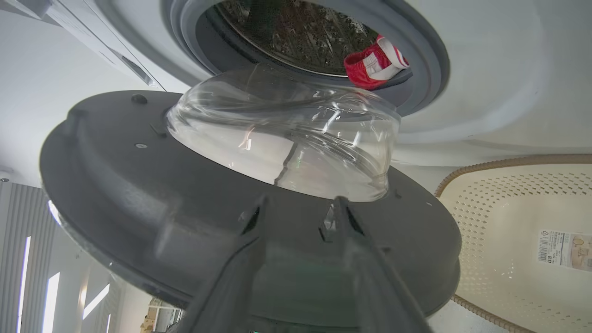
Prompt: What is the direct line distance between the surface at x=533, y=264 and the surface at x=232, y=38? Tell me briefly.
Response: Best guess: 63.2 centimeters.

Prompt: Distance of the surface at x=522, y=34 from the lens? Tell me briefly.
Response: Looks like 14.0 centimeters.

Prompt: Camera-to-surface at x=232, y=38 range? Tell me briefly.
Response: 33.1 centimeters, roughly.

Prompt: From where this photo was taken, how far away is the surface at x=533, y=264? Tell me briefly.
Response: Maybe 38.1 centimeters.

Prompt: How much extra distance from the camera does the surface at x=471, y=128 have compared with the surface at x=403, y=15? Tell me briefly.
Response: 16.2 centimeters.

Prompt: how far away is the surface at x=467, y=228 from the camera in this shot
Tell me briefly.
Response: Maybe 40.9 centimeters.

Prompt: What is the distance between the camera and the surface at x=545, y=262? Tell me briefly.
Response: That's 36.5 centimeters.

